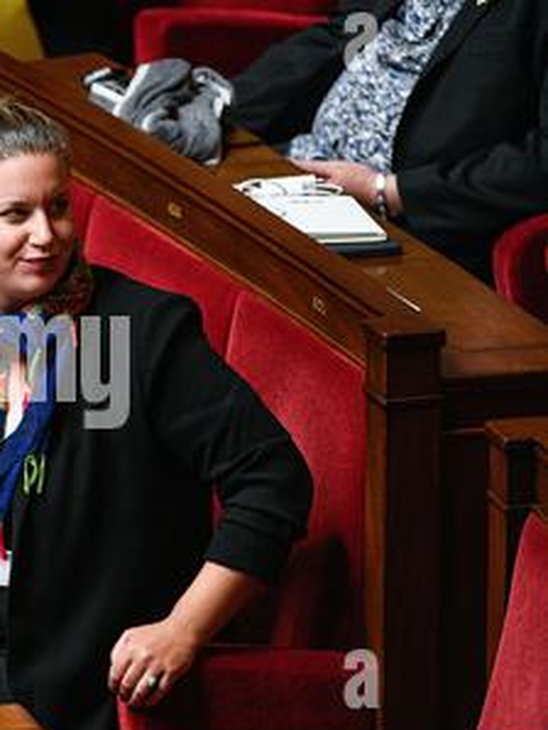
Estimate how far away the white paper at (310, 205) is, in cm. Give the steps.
Opposite edges: (234, 185), (387, 238)
Actual size ≈ 18.7 cm
Size in pixels = √((387 - 234)² + (238 - 185)²) = 162 px
Focal length ≈ 12530 px
Distance from the camera = focal length × actual size / size in pixels = 12530 × 18.7 / 162 = 1446.4 cm
